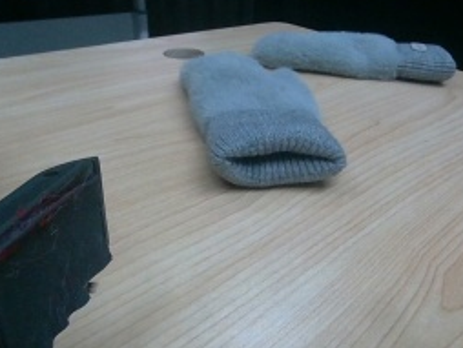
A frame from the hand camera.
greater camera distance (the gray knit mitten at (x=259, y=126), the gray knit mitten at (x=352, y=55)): the gray knit mitten at (x=352, y=55)
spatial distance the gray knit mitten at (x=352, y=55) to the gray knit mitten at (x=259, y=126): 24.7 centimeters
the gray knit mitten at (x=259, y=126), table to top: 3.8 centimeters
